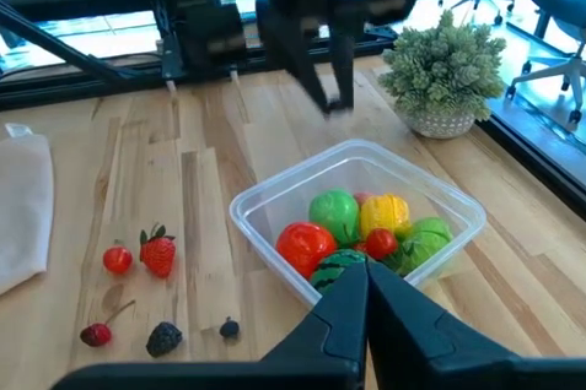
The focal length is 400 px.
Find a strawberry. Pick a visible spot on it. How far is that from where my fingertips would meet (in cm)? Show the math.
Where the fingertips would meet: at (368, 280), depth ≈ 10.9 cm
Strawberry: at (159, 250), depth ≈ 37.2 cm
Ahead = object depth - fingertip depth = 37.2 - 10.9 = 26.3 cm
Right of the fingertips ≈ -16.9 cm
Down from the fingertips ≈ 1.8 cm
Straight-line distance = sqrt(ahead^2 + right^2 + down^2) = sqrt(26.3^2 + (-16.9)^2 + 1.8^2) = 31.3 cm
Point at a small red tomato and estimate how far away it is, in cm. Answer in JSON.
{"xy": [380, 240], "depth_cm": 34.5}
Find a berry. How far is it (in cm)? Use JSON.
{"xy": [230, 330], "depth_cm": 32.9}
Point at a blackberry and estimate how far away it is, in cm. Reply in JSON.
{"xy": [165, 339], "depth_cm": 31.8}
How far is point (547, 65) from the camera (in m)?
2.834
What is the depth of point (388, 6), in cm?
34.2
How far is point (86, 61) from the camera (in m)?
0.639
